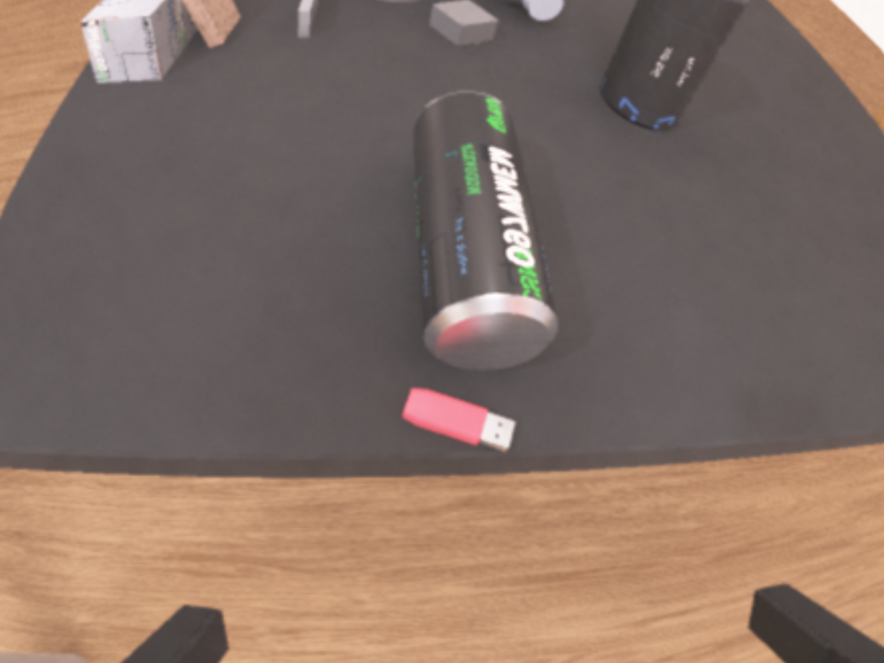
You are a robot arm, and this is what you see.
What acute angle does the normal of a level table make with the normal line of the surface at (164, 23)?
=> approximately 90 deg
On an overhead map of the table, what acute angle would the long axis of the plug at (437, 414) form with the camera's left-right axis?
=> approximately 16 deg
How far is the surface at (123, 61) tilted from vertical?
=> approximately 0 deg
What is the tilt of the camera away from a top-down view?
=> approximately 33 deg
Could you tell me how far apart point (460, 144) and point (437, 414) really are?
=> approximately 5 inches
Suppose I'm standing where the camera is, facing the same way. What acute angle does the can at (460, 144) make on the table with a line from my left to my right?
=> approximately 86 deg
